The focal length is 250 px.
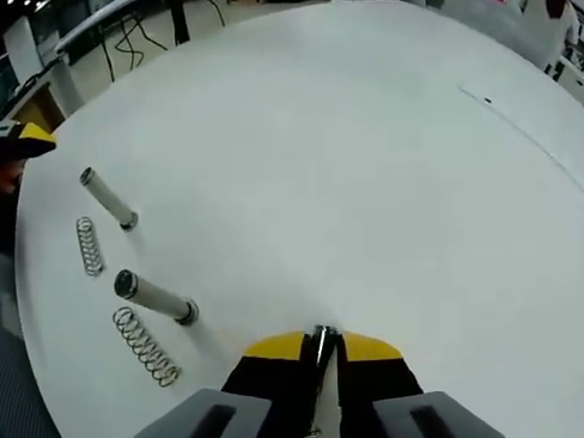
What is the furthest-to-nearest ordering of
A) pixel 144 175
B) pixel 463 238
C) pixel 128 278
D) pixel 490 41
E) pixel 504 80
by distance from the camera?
1. pixel 490 41
2. pixel 504 80
3. pixel 144 175
4. pixel 463 238
5. pixel 128 278

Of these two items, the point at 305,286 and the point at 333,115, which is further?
the point at 333,115

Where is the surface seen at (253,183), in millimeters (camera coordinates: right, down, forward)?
(-27, -25, 174)

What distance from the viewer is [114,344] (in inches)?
4.66

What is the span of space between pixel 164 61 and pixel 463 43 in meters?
0.637

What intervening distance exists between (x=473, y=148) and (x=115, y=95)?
488 millimetres

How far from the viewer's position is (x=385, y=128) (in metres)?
0.199

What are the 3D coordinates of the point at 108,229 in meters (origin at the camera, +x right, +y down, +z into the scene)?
(-0.148, 0.007, 0.164)

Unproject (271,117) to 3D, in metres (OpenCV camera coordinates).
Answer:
(-0.020, -0.090, 0.213)

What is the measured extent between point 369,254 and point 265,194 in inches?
3.05

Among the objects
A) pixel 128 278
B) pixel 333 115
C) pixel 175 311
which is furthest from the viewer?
pixel 333 115

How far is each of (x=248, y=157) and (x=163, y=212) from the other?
0.249 ft

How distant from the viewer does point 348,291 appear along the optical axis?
0.131 metres

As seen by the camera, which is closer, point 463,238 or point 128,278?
point 128,278

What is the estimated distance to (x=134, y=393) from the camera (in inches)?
4.03

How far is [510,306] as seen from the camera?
0.366ft

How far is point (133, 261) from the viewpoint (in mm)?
148

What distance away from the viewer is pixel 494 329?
10.7cm

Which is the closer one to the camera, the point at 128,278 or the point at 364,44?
the point at 128,278

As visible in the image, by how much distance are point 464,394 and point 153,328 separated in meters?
0.183

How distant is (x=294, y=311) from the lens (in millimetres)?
127

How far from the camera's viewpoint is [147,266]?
14.6 centimetres

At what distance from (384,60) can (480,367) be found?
0.358 metres
